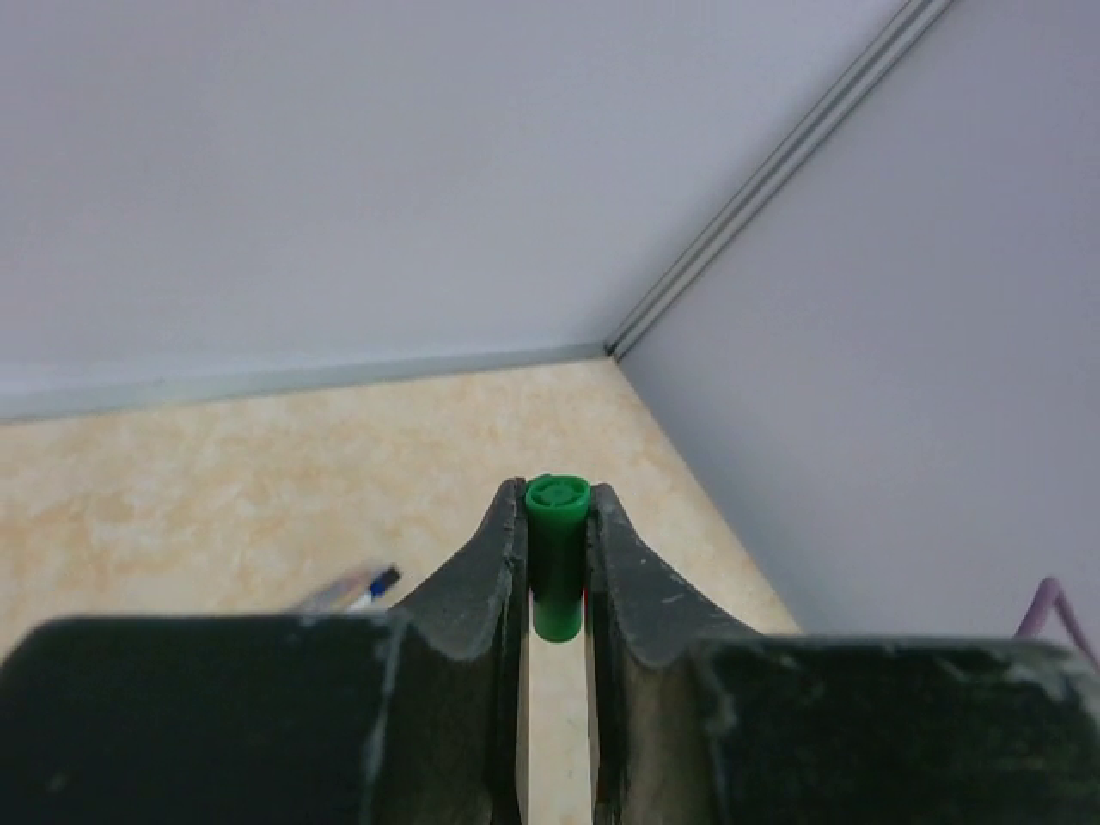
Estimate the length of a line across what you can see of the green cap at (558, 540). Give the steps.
Actual size ≈ 3.4 cm
Endpoints: (558, 475), (558, 641)
Apparent size = 641 - 475 = 166 px
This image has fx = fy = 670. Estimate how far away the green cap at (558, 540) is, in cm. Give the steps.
Depth = focal length * actual size / apparent size = 670 * 3.4 / 166 = 13.7 cm
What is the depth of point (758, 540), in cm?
86.6
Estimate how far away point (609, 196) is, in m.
0.691
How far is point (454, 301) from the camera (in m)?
0.693
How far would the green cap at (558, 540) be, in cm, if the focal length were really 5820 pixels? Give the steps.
Depth = focal length * actual size / apparent size = 5820 * 3.4 / 166 = 119.2 cm
